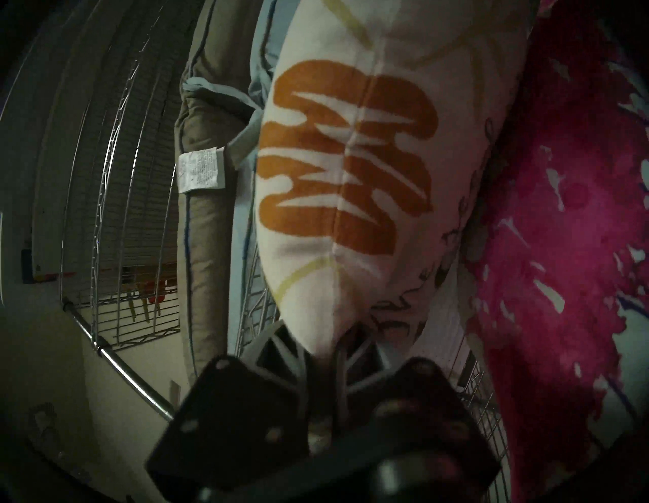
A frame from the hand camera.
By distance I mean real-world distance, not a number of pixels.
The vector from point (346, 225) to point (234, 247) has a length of 28 cm.
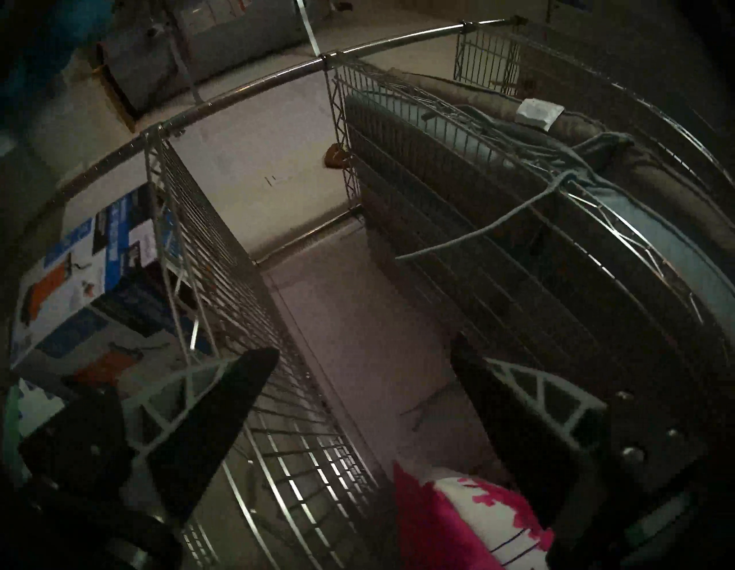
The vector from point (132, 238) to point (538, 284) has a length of 56 cm.
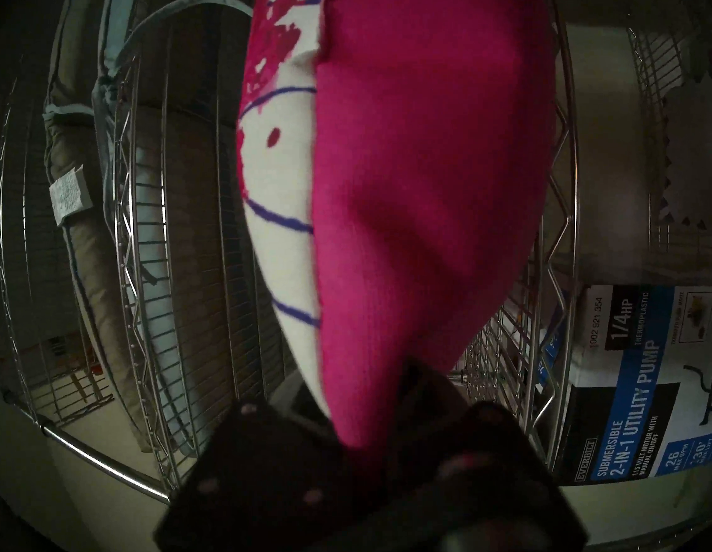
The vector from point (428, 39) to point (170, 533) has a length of 13 cm.
